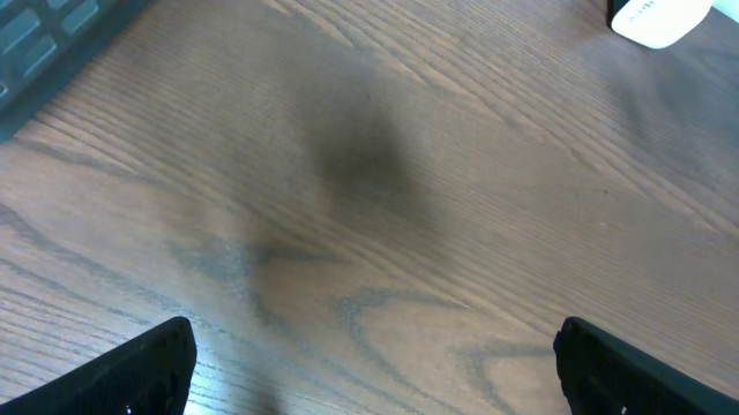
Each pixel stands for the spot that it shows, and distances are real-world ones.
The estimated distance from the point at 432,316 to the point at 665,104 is 39cm.
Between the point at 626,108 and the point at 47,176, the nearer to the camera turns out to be the point at 47,176.
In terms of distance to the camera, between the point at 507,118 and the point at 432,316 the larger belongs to the point at 507,118.
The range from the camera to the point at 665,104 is 43cm.
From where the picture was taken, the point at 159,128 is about 27cm away.
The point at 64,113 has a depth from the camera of 25cm.
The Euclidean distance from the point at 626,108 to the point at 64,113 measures 52cm.
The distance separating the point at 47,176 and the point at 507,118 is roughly 37cm.
